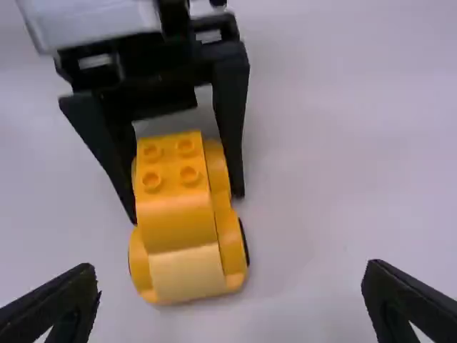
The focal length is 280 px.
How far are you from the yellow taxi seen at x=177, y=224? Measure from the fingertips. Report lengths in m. 0.039 meters
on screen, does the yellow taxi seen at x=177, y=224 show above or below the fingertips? above
